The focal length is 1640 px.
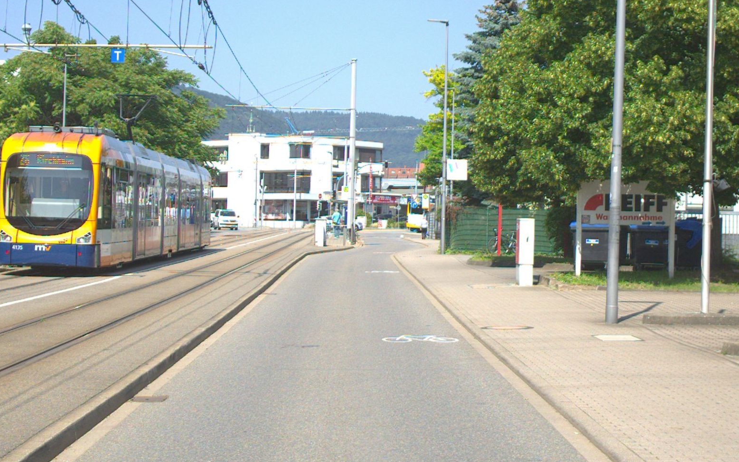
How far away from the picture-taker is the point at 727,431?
11403mm

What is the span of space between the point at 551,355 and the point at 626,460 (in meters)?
7.53

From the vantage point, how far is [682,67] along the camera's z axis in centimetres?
3656

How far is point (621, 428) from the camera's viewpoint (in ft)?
37.8

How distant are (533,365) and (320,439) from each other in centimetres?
552

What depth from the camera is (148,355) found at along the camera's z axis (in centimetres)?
1632

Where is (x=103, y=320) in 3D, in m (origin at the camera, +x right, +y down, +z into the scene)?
(-3.43, 1.15, 21.09)

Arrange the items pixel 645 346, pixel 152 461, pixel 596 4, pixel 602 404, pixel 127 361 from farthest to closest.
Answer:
pixel 596 4, pixel 645 346, pixel 127 361, pixel 602 404, pixel 152 461

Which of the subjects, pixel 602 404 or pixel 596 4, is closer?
pixel 602 404

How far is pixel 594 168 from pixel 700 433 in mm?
24973

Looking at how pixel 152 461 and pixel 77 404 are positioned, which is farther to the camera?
pixel 77 404

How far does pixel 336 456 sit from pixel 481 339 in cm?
1042

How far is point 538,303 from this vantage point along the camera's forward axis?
27.9m

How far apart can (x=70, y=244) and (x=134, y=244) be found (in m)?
2.97

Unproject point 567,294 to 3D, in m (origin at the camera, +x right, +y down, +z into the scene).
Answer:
(3.74, 1.18, 30.90)

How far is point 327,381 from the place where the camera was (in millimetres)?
15144

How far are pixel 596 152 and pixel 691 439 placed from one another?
24.7 metres

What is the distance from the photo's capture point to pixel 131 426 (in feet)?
38.7

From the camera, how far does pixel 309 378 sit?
1535cm

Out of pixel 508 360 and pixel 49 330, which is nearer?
pixel 508 360

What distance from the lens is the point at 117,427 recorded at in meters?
11.8

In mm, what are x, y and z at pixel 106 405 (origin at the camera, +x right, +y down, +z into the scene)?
(-1961, 1291, 12156)

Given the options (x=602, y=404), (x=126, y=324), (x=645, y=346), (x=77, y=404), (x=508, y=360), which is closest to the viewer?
(x=77, y=404)
